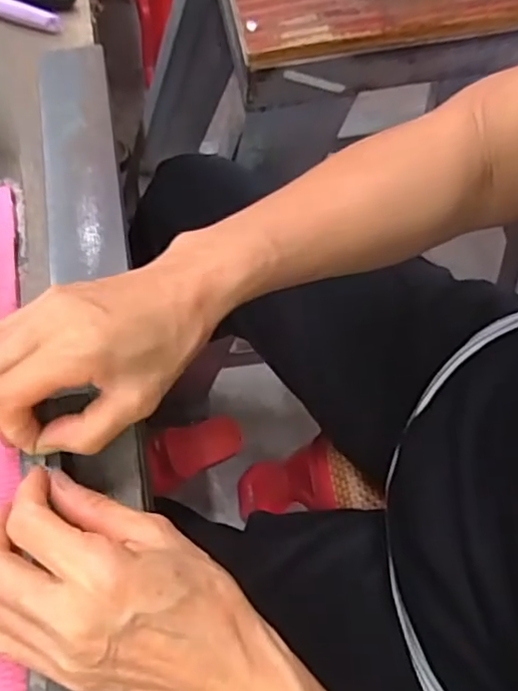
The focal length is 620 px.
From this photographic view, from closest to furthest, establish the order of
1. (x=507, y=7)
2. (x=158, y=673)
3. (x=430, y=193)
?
1. (x=158, y=673)
2. (x=430, y=193)
3. (x=507, y=7)

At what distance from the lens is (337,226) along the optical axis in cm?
34.9

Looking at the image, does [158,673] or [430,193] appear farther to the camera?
[430,193]

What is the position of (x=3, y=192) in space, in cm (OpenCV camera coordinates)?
(-17.3, -10.2, 39.1)

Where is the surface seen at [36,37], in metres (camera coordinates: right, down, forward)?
(-0.174, -0.234, 0.456)

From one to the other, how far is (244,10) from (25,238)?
0.287 meters

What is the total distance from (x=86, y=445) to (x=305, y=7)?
0.426m

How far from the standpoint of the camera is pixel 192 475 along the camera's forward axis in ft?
3.309

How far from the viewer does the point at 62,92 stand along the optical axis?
16.77 inches

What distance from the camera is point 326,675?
1.399 feet

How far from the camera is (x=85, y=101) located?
1.399 ft

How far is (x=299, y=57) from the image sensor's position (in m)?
0.530

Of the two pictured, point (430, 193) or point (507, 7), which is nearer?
point (430, 193)

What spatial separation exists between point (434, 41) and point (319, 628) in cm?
47.0

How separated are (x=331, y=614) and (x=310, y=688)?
19.7 cm

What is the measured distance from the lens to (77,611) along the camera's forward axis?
0.776 feet

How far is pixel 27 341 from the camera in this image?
26.9 centimetres

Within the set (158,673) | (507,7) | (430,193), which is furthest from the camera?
(507,7)

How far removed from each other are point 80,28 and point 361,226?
0.281 metres

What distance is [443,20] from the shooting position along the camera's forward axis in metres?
0.542

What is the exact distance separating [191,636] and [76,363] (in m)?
0.123

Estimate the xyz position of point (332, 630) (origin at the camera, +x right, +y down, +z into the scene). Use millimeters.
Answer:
(45, 199, 448)
